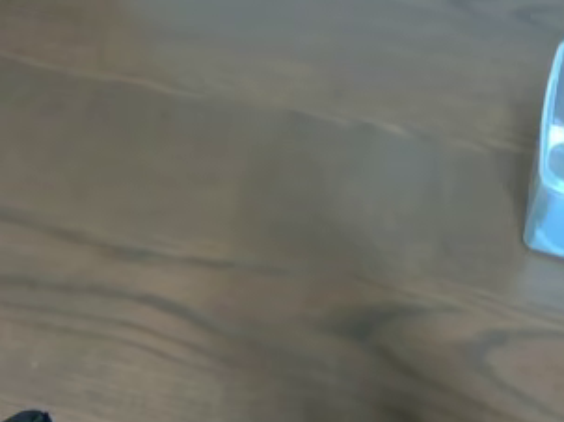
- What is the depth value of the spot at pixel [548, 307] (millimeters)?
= 463
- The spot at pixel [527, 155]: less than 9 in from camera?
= no
